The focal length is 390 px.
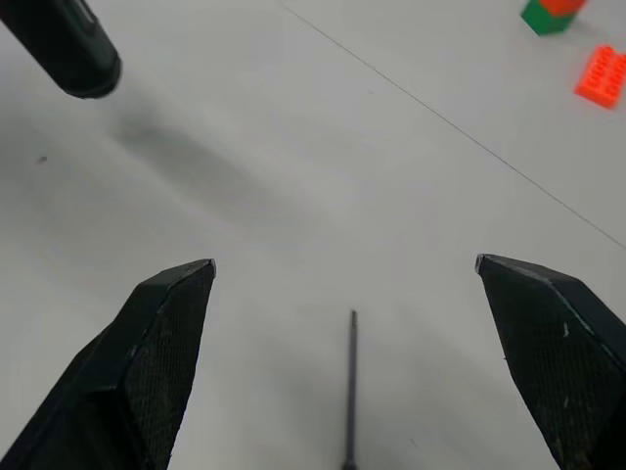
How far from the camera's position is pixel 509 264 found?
8.9 cm

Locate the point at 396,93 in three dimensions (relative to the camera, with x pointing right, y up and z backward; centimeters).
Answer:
(6.8, 11.1, -30.2)

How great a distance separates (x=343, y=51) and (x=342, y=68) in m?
0.021

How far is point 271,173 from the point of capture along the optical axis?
24.7 cm

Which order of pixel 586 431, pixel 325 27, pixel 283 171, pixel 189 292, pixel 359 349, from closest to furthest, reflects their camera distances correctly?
pixel 586 431 < pixel 189 292 < pixel 359 349 < pixel 283 171 < pixel 325 27

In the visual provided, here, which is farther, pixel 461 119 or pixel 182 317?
pixel 461 119

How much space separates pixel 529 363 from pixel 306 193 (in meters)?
0.179

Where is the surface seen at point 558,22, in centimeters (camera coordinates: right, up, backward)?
(21.7, 18.6, -33.4)

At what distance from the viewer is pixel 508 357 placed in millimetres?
87

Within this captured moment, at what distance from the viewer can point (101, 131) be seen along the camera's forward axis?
0.793 ft

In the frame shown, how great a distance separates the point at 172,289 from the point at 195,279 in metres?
0.013

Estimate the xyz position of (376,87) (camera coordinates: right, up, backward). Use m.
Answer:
(0.052, 0.116, -0.302)

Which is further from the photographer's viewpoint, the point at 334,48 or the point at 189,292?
the point at 334,48

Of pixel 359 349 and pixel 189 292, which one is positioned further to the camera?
pixel 359 349

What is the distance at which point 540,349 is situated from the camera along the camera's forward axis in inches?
2.93

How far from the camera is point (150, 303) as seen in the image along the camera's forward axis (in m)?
0.070

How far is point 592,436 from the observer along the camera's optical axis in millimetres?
61

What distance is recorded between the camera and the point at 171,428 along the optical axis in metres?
0.071

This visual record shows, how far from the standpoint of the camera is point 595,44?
35.7 cm

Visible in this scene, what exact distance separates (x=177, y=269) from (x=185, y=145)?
0.178 metres

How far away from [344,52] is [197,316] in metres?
0.290

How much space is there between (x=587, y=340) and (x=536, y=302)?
0.047 ft

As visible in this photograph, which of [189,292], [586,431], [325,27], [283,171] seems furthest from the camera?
[325,27]
